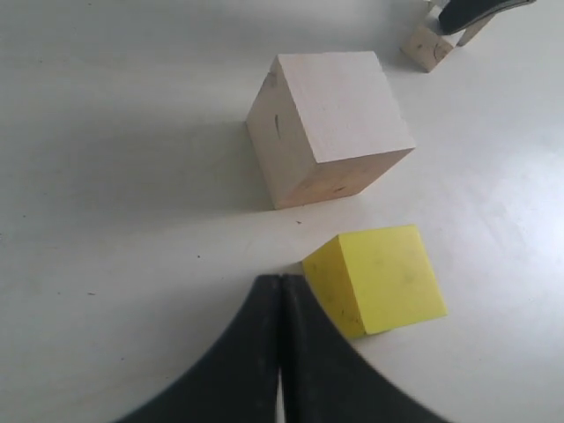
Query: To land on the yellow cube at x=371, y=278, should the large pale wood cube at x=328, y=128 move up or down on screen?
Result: down
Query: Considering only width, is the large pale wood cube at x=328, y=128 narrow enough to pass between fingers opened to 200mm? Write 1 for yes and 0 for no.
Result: 1
